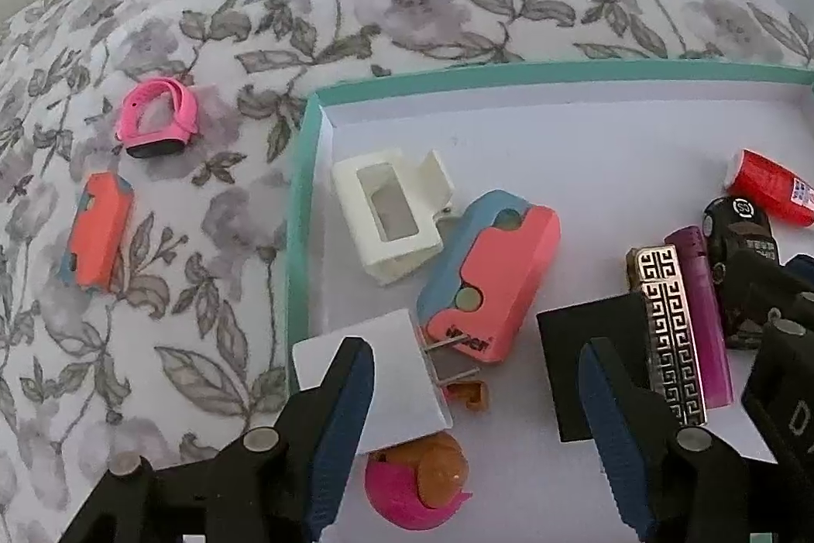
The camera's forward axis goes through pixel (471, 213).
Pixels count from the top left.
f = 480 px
If the camera's axes are x right, y up, z backward, what are the coordinates of the pink watch relative to the camera, in m?

-0.203, 0.071, -0.254

How many m is the pink-orange toy from the camera along each axis? The axes are x right, y up, z backward; give signed x, y, z.

-0.018, -0.085, -0.145

Output the position of the white plug relative to the camera: x, y, z in m, axes x right, y up, z backward.

-0.024, -0.049, -0.142

